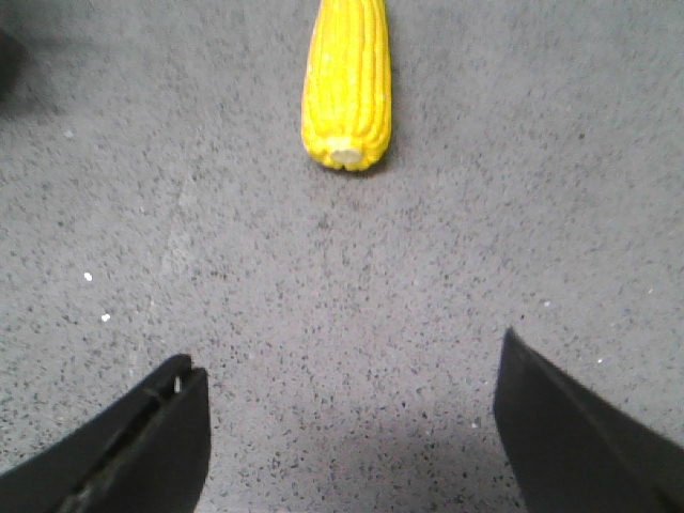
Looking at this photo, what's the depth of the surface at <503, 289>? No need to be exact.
27 centimetres.
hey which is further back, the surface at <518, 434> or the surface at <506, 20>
The surface at <506, 20>.
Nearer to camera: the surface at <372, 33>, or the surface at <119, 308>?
The surface at <119, 308>.
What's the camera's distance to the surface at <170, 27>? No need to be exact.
38 centimetres.
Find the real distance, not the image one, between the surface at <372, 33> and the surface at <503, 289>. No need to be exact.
17 centimetres.
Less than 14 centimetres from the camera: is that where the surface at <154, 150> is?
No.
